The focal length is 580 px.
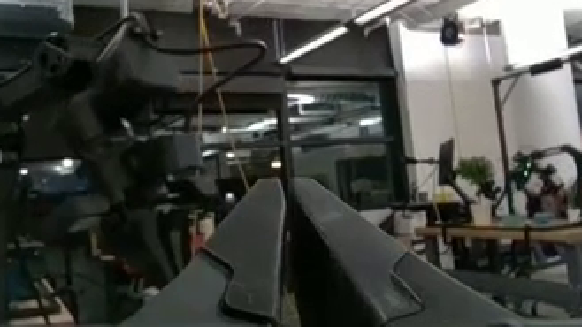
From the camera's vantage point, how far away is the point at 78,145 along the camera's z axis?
1.658 feet

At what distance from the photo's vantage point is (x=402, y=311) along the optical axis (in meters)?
0.064

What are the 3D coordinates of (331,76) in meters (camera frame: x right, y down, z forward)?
(0.380, -0.838, 5.548)

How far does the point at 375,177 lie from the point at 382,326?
18.105 ft

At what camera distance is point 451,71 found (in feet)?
18.099

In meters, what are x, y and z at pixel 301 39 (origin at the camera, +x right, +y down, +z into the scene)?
(0.094, -1.193, 5.499)

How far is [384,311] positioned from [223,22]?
5.514 m

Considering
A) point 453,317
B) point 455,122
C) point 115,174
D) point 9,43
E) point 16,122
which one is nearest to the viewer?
point 453,317

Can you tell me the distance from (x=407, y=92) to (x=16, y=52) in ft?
11.624

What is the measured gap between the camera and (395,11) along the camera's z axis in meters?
5.074

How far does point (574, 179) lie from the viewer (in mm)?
3663

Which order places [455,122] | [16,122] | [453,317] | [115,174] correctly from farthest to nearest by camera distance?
[455,122], [16,122], [115,174], [453,317]

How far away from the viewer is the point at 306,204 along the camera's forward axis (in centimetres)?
9.4

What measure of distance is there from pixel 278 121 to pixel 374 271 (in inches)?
213.18

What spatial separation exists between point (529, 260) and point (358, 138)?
1923mm

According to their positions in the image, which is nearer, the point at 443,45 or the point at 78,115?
the point at 78,115

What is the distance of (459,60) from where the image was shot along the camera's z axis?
552.9 centimetres

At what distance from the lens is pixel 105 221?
1.567 ft

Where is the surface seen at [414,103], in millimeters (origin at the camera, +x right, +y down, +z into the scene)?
(1140, -569, 5467)

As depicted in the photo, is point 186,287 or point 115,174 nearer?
point 186,287

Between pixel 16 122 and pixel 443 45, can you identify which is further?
pixel 443 45

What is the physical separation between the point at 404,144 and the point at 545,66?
4.518 feet

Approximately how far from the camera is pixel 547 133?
16.933ft
